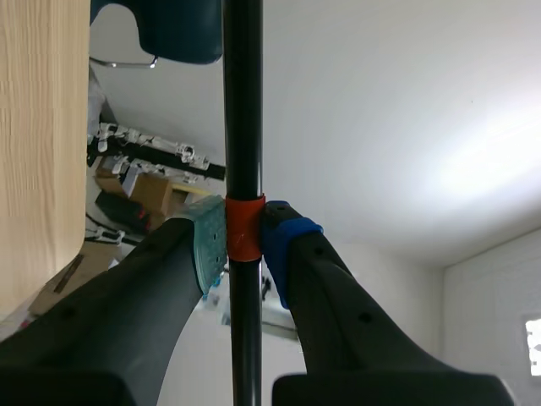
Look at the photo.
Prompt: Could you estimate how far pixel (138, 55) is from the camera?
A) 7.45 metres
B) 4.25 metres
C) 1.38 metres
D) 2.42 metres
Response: C)

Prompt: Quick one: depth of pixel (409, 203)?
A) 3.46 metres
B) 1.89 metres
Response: B)

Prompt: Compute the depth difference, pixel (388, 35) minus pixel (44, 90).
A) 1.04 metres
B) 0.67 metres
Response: B)

